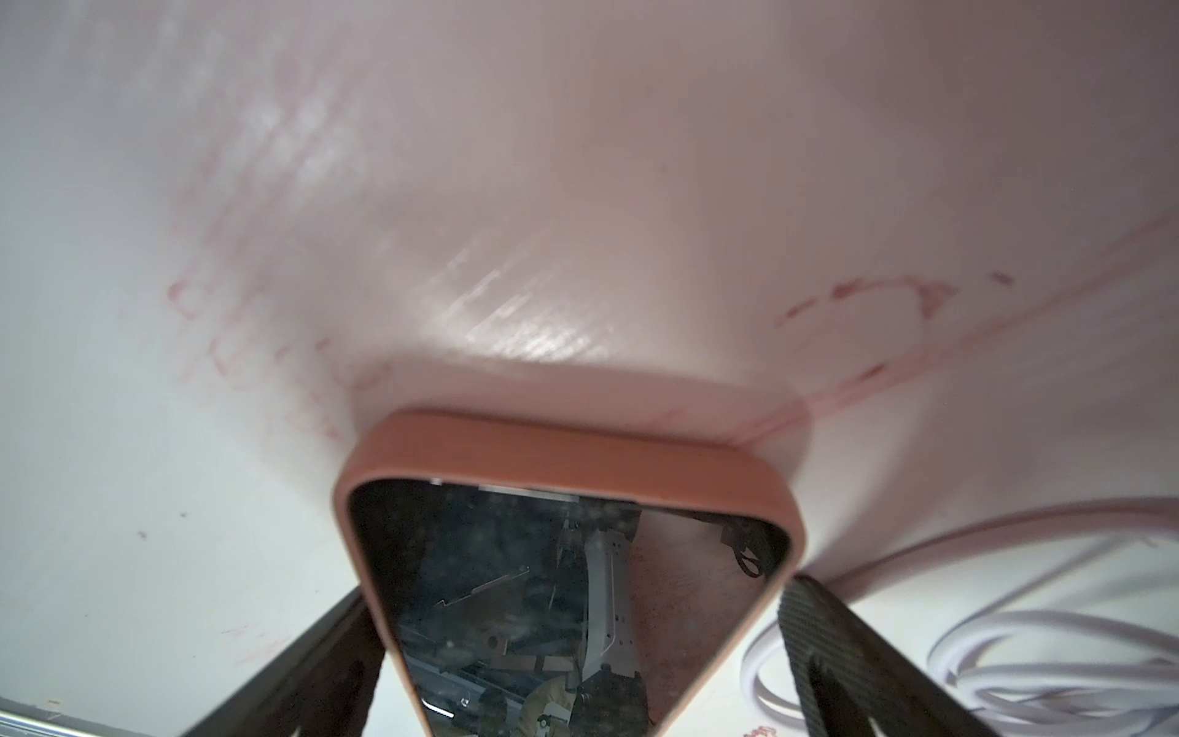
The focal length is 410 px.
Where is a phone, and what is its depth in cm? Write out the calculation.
Position in the image: (571, 564)
Endpoints: (354, 566), (755, 611)
Size in the image = sqrt((755 - 354)**2 + (611 - 566)**2) = 404 px
True size ~ 7.4 cm
Depth = focal length * true size / size in the image = 410 * 7.4 / 404 = 7.5 cm
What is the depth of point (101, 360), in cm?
6.3
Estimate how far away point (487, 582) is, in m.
0.076
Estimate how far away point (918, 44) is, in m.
0.039
